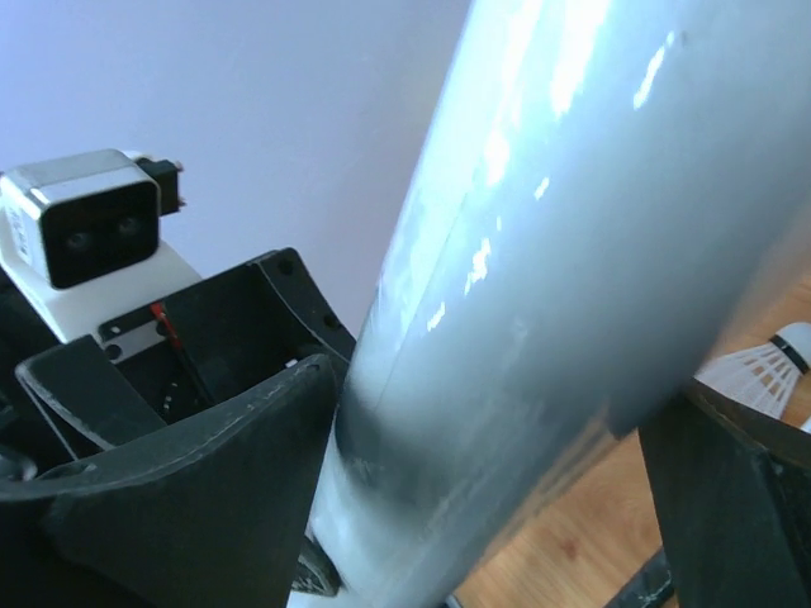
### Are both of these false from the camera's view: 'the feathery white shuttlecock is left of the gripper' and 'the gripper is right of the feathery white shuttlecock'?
yes

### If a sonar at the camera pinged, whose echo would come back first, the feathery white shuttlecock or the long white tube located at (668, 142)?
the long white tube

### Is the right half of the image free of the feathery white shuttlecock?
no

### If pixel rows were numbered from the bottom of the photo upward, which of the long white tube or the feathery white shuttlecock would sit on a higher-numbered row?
the long white tube

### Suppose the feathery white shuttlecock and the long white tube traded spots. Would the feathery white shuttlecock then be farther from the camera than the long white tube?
no

